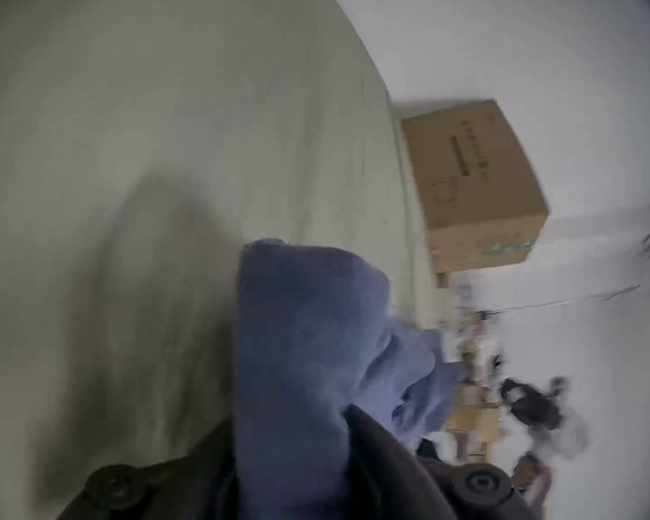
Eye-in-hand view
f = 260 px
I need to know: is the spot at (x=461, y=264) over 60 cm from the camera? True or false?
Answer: true
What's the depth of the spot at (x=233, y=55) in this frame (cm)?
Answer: I'd estimate 11.4 cm.
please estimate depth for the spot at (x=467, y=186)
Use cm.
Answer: About 85.7 cm.
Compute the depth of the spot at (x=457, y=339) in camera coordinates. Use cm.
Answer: It's about 84.9 cm away.
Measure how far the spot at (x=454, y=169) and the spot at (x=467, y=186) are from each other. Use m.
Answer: Roughly 0.094 m in a straight line.
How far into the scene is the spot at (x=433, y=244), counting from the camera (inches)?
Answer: Roughly 38.3 in from the viewpoint.
